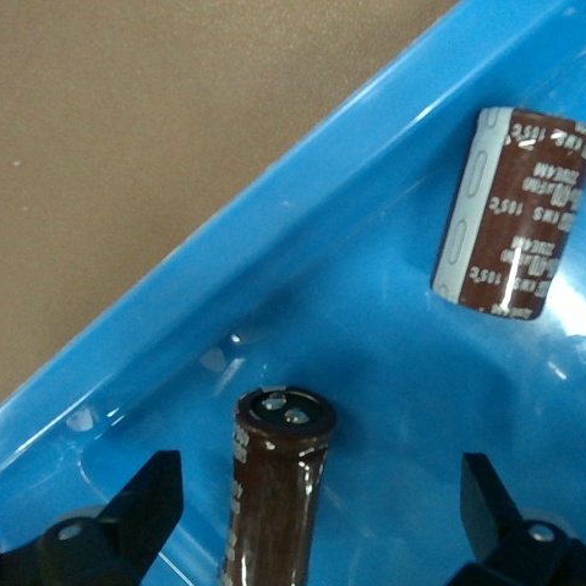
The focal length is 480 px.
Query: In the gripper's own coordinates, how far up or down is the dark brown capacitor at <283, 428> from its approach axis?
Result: Go 3.0 cm up.
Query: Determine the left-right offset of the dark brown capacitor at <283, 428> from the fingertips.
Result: 0.8 cm to the left or so.
